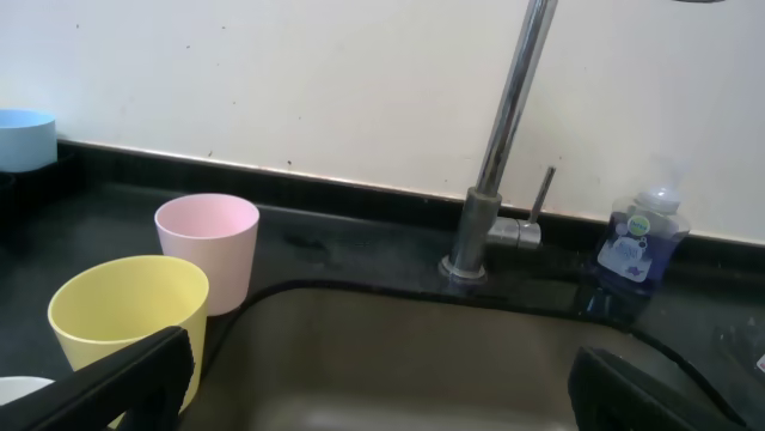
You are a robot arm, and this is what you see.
Determine which of the soap bottle and the yellow cup at [139, 293] is farther from the gripper's fingertips and name it.
the soap bottle
Which object is more distant from the gripper's fingertips, the faucet or the pink cup at [206, 222]?
the faucet
